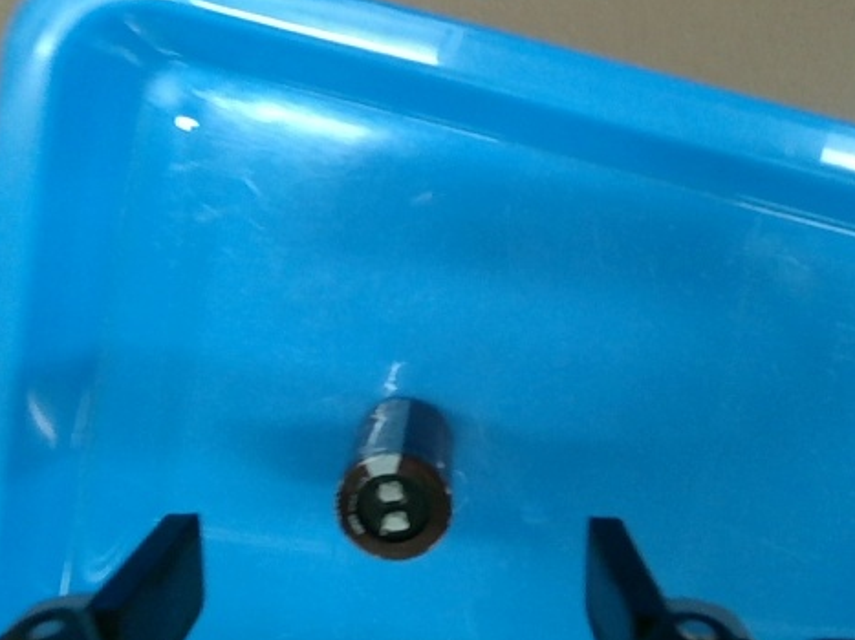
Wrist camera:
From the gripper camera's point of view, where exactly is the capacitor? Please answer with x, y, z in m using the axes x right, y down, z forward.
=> (-0.011, 0.050, 0.179)
